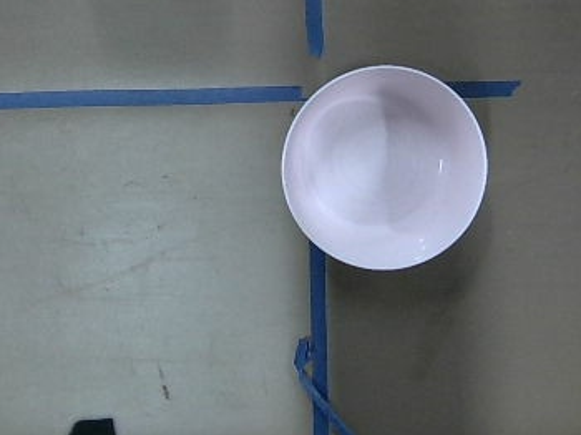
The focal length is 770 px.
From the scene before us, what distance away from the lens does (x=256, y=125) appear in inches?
18.99

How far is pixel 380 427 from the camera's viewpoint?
528mm

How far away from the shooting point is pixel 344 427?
0.525 metres

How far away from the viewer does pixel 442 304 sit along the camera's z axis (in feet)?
1.671

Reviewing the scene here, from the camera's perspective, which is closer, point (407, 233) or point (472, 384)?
point (407, 233)

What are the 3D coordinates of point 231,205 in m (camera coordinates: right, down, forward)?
(-0.038, -0.008, 0.494)

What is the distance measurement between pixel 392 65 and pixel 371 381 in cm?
20.8

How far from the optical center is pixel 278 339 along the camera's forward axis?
51.4 centimetres

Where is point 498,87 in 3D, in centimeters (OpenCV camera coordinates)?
(13.1, -8.2, 47.8)

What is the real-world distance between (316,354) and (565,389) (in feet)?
0.552

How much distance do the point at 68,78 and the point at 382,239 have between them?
0.721ft

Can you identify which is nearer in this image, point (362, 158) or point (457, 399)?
point (362, 158)

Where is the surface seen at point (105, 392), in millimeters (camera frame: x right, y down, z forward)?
(-122, 115, 521)

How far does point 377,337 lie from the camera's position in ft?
1.687

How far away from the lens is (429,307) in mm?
510

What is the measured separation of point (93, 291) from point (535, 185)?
293mm

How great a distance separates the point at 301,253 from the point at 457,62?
0.157 m

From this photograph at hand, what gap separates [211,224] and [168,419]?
13.5 cm

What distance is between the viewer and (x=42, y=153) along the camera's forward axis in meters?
0.485

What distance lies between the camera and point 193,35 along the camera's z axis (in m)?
0.470

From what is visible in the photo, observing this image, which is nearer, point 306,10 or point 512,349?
point 306,10
